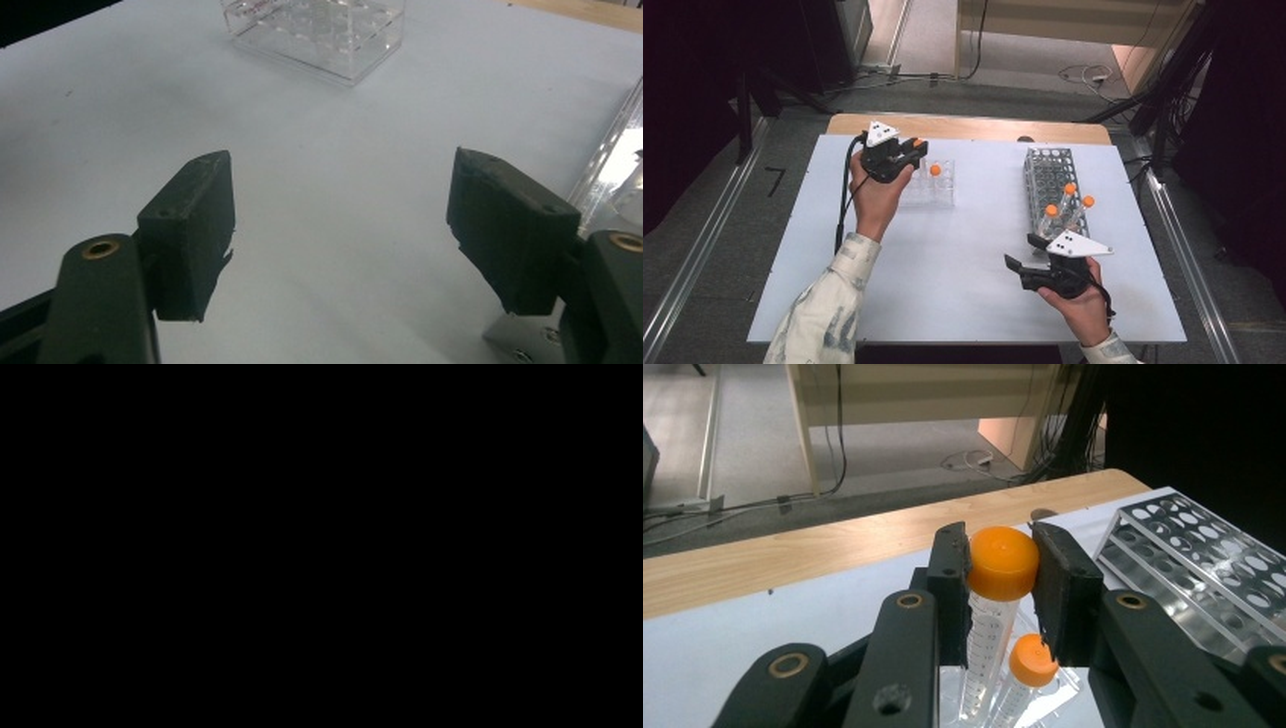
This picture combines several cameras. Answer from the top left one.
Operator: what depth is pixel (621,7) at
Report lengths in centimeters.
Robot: Roughly 38.5 cm
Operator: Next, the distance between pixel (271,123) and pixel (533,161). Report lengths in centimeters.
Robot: Roughly 18.4 cm
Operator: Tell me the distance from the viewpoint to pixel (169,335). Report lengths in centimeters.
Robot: Roughly 17.8 cm
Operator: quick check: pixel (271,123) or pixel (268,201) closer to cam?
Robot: Pixel (268,201)
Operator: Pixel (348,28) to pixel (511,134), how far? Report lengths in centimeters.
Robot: Roughly 13.8 cm
